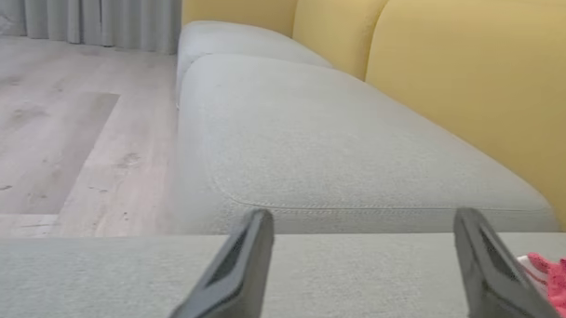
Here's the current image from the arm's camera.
Can you tell how far the pale grey seat cushion at (x=325, y=151) is from the camera? Roughly is fine. Don't use digits. Answer: Sixty-six centimetres
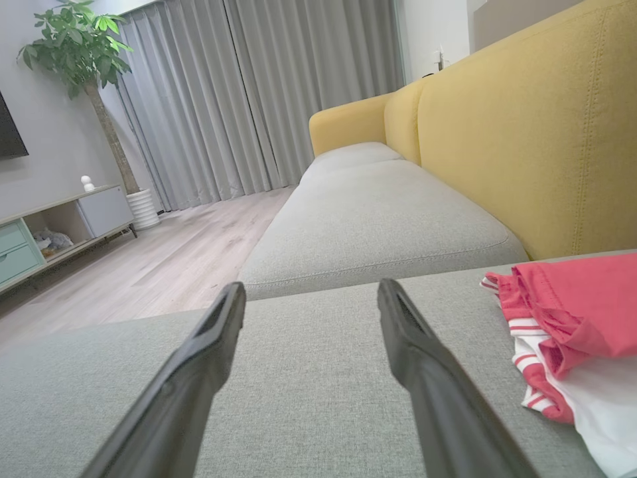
Can you tell how far the yellow backrest at (x=578, y=133) is from the camera? Roughly is fine. Don't use digits. Answer: Forty-seven centimetres
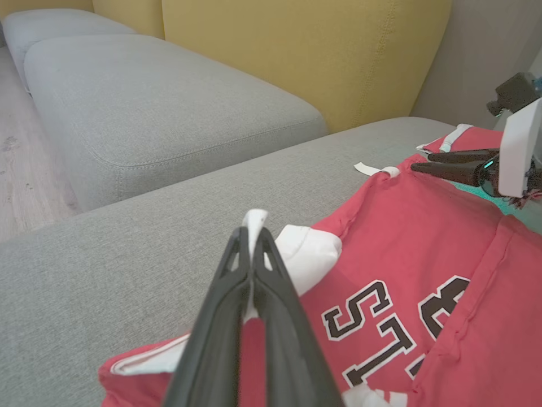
Can you tell how far the yellow backrest at (x=285, y=56) is from the camera? Roughly is fine. Don't use digits. Answer: Eighty centimetres
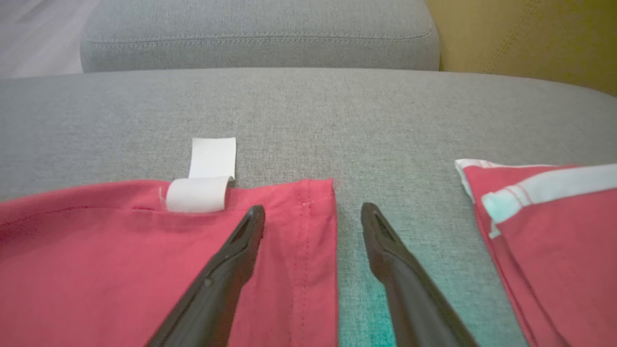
Can you tell how far the white label at (x=202, y=193) is from the camera? Roughly is fine. Don't use digits. Answer: Eleven centimetres
